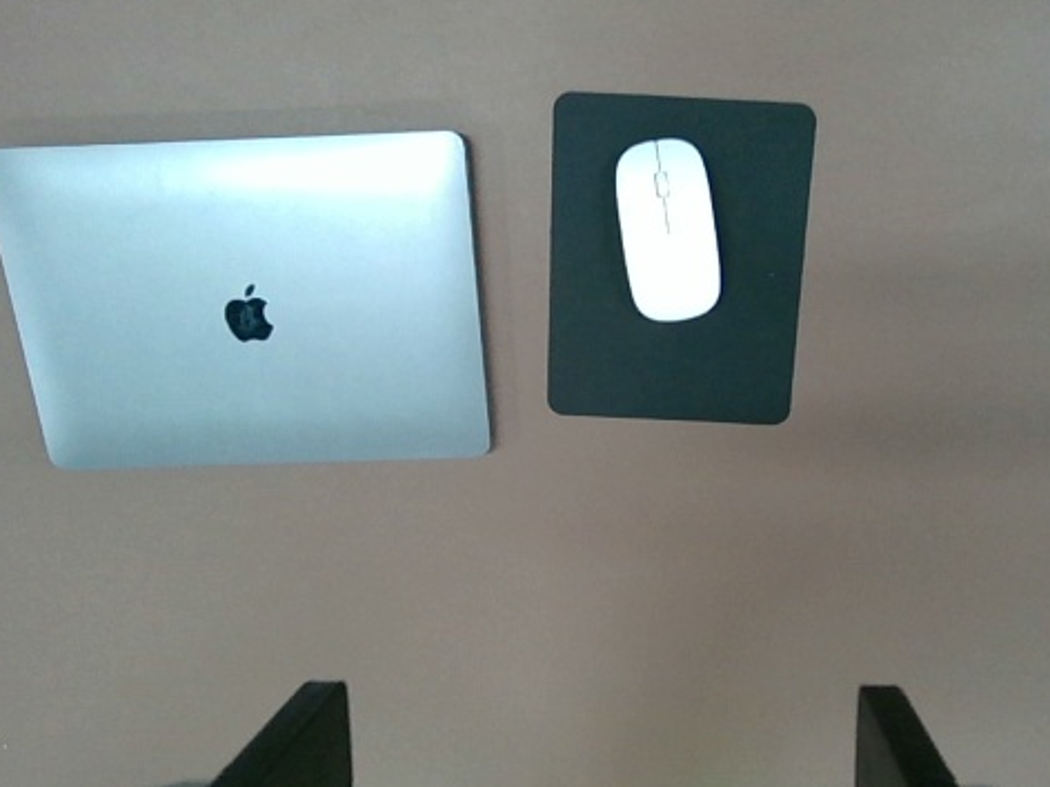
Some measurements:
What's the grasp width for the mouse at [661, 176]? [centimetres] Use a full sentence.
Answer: From the image, the width of the mouse at [661, 176] is estimated at 5.8 centimetres.
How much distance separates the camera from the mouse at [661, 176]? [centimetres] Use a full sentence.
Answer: Looking through the camera, the mouse at [661, 176] is about 52.2 centimetres away.
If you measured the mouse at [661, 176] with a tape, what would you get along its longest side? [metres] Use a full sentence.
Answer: The length of the mouse at [661, 176] is about 0.110 metres.
